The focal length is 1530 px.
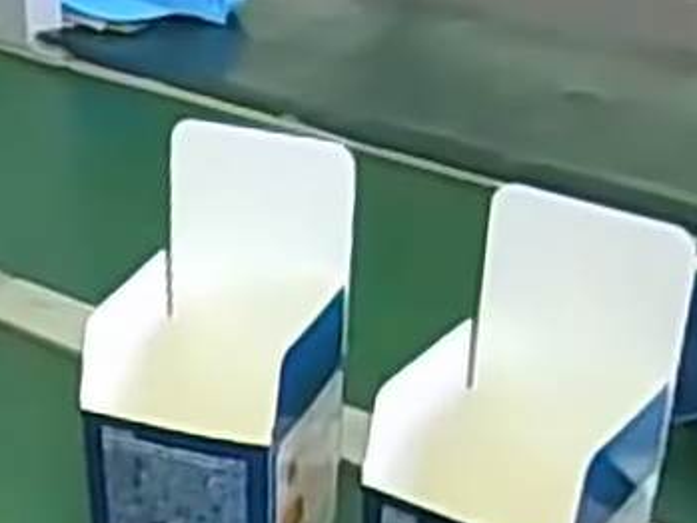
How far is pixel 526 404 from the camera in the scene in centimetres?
60.2

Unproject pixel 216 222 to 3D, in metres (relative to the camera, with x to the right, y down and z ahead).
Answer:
(-0.056, -0.017, 0.645)

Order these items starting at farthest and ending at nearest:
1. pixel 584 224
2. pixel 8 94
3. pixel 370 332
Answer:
1. pixel 8 94
2. pixel 370 332
3. pixel 584 224

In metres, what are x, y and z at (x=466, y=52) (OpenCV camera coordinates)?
(0.089, -0.159, 1.179)

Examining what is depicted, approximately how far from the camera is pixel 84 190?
1.18m

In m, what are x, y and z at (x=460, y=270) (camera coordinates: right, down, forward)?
(0.044, 0.004, 0.609)

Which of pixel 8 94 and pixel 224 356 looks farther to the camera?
pixel 8 94

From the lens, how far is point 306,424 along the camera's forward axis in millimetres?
622

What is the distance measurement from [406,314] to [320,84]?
1.694ft

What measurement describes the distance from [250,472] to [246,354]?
0.08m

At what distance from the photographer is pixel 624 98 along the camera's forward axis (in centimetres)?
110.3

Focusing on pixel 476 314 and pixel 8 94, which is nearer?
pixel 476 314

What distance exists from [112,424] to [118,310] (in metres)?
0.05

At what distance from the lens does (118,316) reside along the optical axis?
2.020 feet

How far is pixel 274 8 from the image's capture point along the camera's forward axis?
4.160ft

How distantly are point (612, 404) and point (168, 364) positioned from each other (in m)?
0.20

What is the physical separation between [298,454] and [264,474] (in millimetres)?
28

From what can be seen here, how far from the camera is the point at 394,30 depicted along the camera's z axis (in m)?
1.22

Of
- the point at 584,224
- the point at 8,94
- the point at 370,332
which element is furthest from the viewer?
the point at 8,94

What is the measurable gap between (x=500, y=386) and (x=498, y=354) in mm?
13

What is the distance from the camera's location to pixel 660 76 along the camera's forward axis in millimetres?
1133

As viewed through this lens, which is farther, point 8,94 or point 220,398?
point 8,94

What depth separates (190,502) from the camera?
0.60 metres
